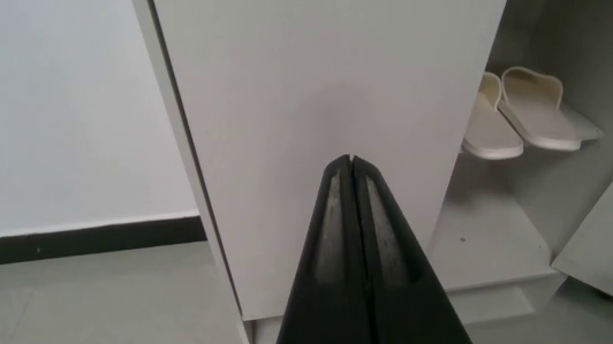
**How far does point (411, 207) lie from the point of view of this shot?**
~42.0 cm

**How far does point (133, 204) lie from the point of view of this shot?**
~76.4 cm

**How far does point (93, 328) lie from the point of view of this shot?**
~70.5 cm

**How far does point (224, 272) lie from the point of view of this shot?**
~43.9 cm

**How far does point (127, 86) lie from the point of view of this shot?**
~60.4 cm

